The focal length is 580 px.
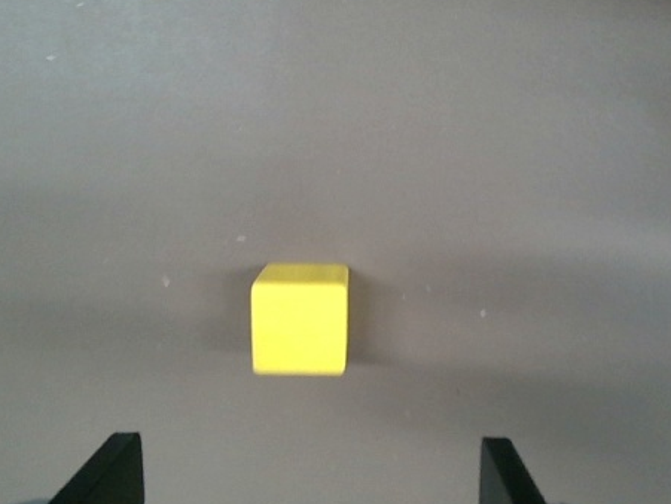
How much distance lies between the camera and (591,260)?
1.096ft

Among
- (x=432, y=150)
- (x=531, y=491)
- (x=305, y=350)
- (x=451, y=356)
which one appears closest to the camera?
(x=531, y=491)

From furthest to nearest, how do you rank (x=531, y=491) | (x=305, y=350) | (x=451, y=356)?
(x=451, y=356)
(x=305, y=350)
(x=531, y=491)

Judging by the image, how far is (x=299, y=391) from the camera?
362 mm

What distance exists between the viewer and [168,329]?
0.359 metres

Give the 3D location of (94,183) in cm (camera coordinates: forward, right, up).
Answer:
(34.4, -14.2, 4.1)

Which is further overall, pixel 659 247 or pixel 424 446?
pixel 424 446

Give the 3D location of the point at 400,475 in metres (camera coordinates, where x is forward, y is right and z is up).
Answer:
(0.369, 0.042, -0.143)

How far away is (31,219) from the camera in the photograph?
351 mm

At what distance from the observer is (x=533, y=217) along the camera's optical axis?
0.331m

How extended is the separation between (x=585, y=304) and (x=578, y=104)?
0.117m

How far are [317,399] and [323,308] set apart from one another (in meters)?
0.087

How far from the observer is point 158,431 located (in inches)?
14.72

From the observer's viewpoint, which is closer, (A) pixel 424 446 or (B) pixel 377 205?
(B) pixel 377 205

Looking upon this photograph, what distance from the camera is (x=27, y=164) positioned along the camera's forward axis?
0.344 m

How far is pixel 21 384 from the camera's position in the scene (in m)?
0.373

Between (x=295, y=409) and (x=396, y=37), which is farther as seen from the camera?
(x=295, y=409)

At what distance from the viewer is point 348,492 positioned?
0.374 metres

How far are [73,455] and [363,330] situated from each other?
20.8 cm

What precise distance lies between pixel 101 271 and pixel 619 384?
1.065 ft

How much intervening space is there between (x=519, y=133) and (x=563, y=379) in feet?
0.502

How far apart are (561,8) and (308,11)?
5.47 inches

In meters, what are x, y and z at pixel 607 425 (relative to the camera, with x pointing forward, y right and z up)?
(0.354, 0.170, -0.109)
